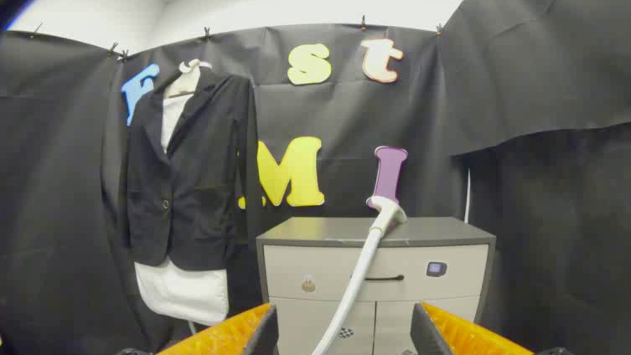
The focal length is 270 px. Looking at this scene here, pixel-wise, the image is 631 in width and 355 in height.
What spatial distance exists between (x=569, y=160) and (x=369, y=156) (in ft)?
2.479

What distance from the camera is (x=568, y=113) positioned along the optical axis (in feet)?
1.169

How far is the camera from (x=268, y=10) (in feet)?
3.884

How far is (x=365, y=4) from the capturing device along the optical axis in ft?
3.667

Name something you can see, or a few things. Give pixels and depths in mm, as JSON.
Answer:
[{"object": "cabinet", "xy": [409, 258], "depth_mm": 501}]

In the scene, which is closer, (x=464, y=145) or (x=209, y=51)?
(x=464, y=145)

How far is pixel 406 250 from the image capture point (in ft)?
1.652

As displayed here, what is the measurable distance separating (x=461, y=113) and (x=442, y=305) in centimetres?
79.9

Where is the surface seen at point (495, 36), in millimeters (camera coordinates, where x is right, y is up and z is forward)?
(521, 527, 574)

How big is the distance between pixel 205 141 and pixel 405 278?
617 millimetres

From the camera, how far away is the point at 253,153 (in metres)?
0.706

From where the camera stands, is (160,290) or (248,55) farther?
(248,55)

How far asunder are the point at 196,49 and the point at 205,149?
951 millimetres

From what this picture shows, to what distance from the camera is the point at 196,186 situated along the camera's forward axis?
2.138 ft

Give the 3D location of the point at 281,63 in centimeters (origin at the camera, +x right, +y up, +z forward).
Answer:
(-17.3, 61.0, 114.4)

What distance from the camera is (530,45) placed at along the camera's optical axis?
0.424 meters

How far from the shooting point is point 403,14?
1.086m
